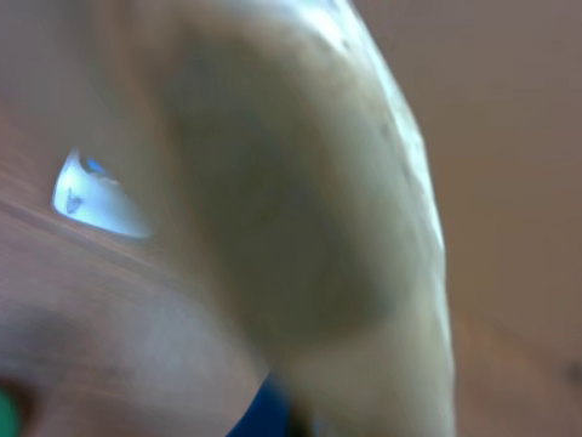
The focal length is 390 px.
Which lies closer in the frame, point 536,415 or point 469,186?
point 469,186

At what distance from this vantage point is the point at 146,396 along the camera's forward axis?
0.353 m

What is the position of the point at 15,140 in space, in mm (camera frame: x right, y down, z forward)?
(-253, -72, 375)

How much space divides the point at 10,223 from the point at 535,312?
66.6 cm

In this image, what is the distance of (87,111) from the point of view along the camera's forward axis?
0.418 metres

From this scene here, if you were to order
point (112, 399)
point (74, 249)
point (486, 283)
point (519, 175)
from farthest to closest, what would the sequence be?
1. point (486, 283)
2. point (519, 175)
3. point (74, 249)
4. point (112, 399)

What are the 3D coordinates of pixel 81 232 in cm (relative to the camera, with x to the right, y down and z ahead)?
(-19.2, 1.3, 37.4)

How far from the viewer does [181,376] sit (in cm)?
37.2

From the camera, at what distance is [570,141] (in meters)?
0.356

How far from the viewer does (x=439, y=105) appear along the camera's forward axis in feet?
1.183

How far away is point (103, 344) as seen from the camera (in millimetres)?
352

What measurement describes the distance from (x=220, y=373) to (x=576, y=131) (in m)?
0.410

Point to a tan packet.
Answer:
(294,208)

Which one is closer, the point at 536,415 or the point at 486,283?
the point at 486,283

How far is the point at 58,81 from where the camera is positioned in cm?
41.2

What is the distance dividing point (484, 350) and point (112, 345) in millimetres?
515

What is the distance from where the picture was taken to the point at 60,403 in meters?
0.324

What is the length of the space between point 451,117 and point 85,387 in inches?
15.86
